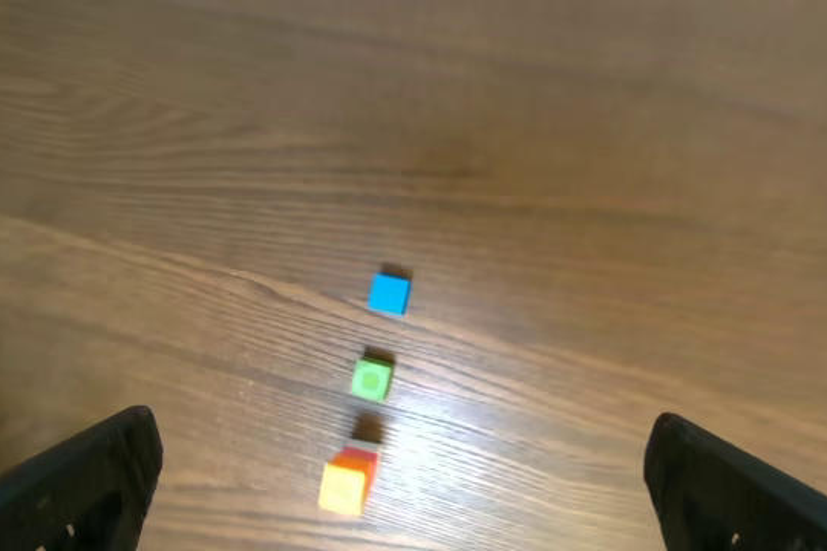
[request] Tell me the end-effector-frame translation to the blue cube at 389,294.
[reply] Left by 0.012 m; down by 0.108 m; forward by 0.243 m.
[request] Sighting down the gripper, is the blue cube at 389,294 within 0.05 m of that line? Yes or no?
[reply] No.
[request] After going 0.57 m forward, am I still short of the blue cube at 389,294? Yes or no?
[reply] No.
